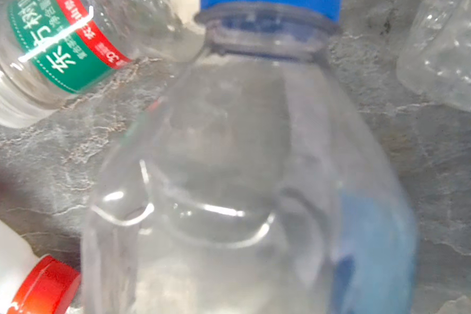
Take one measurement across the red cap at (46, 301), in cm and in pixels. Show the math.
Physical span ≈ 2.1 cm
Opposite edges: (20, 286), (65, 312)
Span in the image = √((65 − 20)² + (312 − 286)²) = 52 px
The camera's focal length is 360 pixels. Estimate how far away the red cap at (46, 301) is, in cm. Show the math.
Distance = focal length × physical span / span in the image = 360 × 2.1 / 52 = 14.5 cm
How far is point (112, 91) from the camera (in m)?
0.174
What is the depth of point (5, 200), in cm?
18.1
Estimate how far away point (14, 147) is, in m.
0.180
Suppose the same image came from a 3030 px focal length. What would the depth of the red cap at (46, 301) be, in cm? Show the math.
Distance = focal length × physical span / span in the image = 3030 × 2.1 / 52 = 122.4 cm
